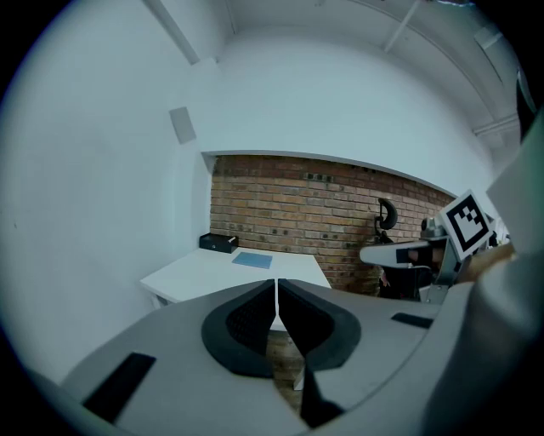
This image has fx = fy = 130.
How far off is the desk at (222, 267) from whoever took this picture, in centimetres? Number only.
61.4

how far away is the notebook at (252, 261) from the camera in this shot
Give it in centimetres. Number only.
73.5

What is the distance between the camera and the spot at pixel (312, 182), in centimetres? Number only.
87.0

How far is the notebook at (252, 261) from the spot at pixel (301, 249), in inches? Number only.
14.6

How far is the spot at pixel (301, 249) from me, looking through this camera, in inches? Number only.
35.9

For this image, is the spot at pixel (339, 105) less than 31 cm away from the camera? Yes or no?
no

